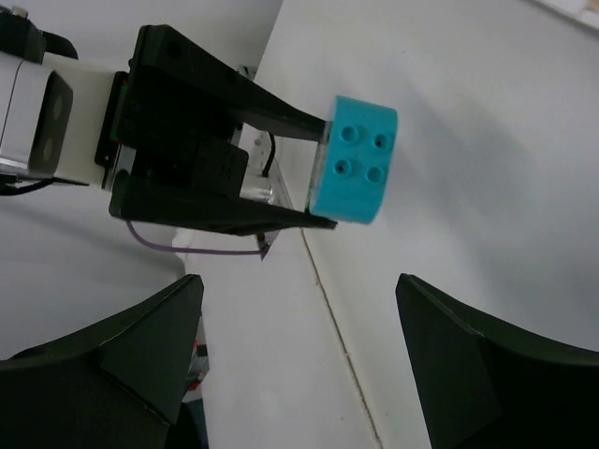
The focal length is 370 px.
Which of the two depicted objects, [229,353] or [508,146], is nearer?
[508,146]

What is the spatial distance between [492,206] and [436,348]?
0.220 meters

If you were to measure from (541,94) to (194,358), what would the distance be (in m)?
0.883

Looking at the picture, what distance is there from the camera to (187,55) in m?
0.184

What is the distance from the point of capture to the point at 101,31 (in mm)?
690

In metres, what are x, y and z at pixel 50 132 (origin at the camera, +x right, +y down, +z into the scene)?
(-0.105, -0.040, 0.149)

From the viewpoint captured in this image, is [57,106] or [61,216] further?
[61,216]

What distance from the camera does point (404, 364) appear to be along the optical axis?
1.184 ft

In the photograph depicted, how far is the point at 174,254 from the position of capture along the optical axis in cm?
134.4

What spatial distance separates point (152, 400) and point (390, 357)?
1.049 ft

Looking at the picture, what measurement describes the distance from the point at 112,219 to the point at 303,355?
2.874 feet

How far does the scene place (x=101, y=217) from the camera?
43.70 inches

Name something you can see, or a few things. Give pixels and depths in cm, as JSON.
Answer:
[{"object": "held cyan-blue lego", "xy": [355, 159], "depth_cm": 17.8}]

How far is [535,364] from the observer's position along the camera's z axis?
62 millimetres

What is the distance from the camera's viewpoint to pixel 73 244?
1.142 m

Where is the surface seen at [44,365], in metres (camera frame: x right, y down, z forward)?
(-0.044, 0.023, 0.061)

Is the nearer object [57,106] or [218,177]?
[57,106]

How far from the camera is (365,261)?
420 millimetres
